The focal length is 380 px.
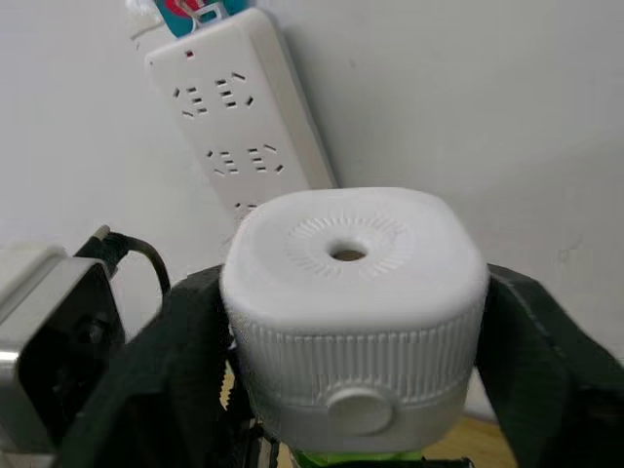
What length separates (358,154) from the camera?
0.223 m

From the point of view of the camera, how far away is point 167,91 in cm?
22.0

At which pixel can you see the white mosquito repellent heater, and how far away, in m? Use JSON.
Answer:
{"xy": [350, 292], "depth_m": 0.070}

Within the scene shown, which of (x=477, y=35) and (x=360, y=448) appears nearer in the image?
(x=360, y=448)

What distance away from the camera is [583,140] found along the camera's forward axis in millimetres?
160

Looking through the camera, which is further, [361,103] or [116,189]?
[116,189]

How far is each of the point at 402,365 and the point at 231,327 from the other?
0.034 metres

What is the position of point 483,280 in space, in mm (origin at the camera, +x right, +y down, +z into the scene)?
(33, 9, 73)

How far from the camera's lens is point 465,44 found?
16.1 centimetres

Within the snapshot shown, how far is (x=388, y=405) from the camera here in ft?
0.237

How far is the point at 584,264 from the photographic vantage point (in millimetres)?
194

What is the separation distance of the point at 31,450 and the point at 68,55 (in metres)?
0.303

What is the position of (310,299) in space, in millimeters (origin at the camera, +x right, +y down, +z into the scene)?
(0, 12, 69)

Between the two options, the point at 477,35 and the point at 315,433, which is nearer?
the point at 315,433

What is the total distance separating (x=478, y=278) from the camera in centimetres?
7.2

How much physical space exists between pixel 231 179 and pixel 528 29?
175mm

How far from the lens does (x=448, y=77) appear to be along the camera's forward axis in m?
0.173
